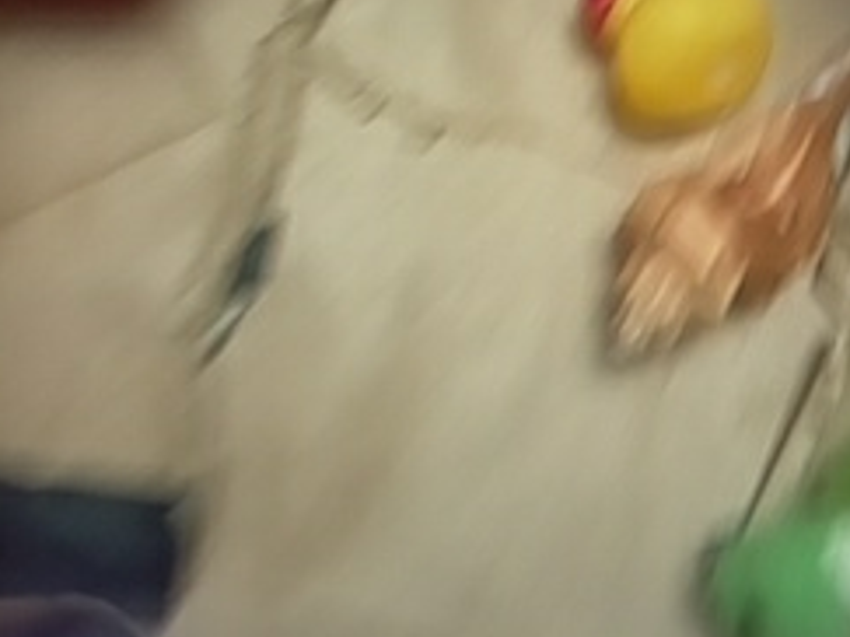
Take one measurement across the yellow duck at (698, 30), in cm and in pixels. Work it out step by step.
True span ≈ 3.3 cm
Edges: (610, 66), (766, 4)
Apparent span = √((766 - 610)² + (66 - 4)²) = 168 px
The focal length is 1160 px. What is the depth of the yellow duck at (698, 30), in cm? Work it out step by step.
Depth = focal length · true span / apparent span = 1160 · 3.3 / 168 = 22.8 cm
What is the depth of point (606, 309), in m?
0.219
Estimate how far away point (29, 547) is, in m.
0.197
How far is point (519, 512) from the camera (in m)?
0.212
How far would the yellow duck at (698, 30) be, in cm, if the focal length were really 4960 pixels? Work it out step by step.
Depth = focal length · true span / apparent span = 4960 · 3.3 / 168 = 97.4 cm
